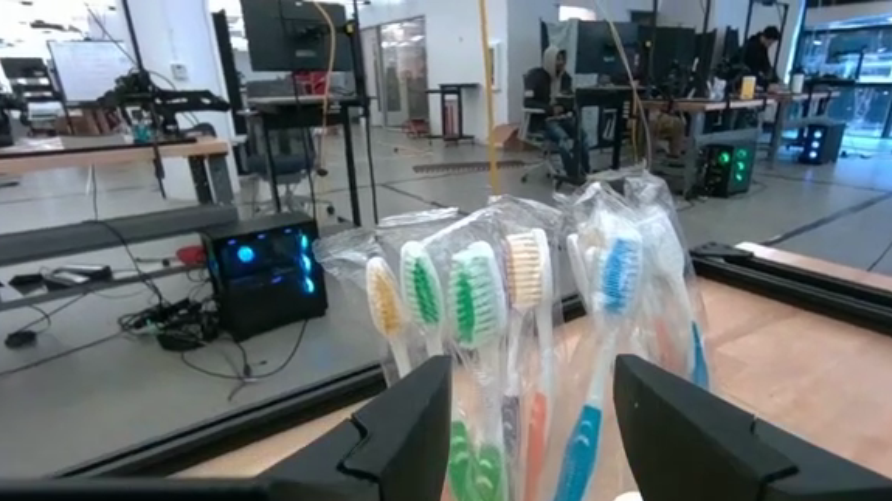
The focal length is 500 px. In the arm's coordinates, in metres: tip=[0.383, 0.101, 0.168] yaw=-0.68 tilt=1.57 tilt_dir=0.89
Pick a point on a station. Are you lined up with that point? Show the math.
Station: pixel (517, 365)
Going straight down, the gripper lands: below the picture
Error right in the picture ≈ 0.003 m
Error up in the picture ≈ 0.060 m
Picture right, in the arm's axes = (cos(yaw), sin(yaw)) = (cos(-0.68), sin(-0.68)) = (0.778, -0.629)
Picture up, in the arm's axes = (-sin(yaw), cos(yaw)) = (0.629, 0.778)
Move = error right × picture right + error up × picture up = 0.003 × (0.778, -0.629) + 0.060 × (0.629, 0.778) = (0.040, 0.045) m
New position = tip + move = (0.383, 0.101) + (0.040, 0.045) = (0.423, 0.146) m
Distance to move = √(0.040² + 0.045²) = 0.060 m
Lined up (within 0.02 m)? 0.060 ≥ 0.02, so no
